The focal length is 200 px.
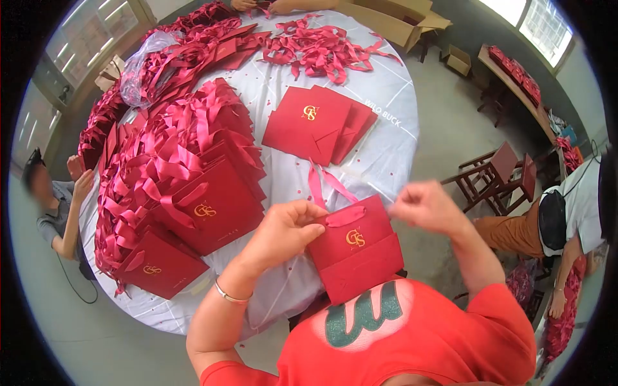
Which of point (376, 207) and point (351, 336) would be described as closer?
point (351, 336)

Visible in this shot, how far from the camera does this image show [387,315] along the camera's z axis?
221 millimetres

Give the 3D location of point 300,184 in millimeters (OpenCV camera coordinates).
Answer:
(-22, -18, 338)

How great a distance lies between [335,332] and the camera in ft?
0.749

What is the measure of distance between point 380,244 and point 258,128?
0.319m

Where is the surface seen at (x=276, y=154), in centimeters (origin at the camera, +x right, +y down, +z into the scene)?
(-6.8, -7.6, 35.6)

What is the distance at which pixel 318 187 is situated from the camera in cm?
33.8

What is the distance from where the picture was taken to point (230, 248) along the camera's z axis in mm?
306

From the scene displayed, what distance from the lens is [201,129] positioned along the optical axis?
0.751 feet

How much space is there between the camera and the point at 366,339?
20.1 centimetres

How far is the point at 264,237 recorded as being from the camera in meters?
0.230

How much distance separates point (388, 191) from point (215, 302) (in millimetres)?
318

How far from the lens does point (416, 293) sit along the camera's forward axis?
0.748 feet

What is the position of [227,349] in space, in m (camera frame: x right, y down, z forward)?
(-0.139, 0.247, 0.223)

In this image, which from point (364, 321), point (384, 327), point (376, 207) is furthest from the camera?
point (376, 207)

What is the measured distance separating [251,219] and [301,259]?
103mm

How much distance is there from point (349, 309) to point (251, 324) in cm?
16.3

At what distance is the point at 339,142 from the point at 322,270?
0.214 meters

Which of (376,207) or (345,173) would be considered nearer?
(376,207)

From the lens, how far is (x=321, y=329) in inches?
9.16

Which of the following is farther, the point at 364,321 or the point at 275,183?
the point at 275,183

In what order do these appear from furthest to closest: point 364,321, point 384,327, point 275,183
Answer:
point 275,183, point 364,321, point 384,327

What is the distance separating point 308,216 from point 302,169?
0.330 ft
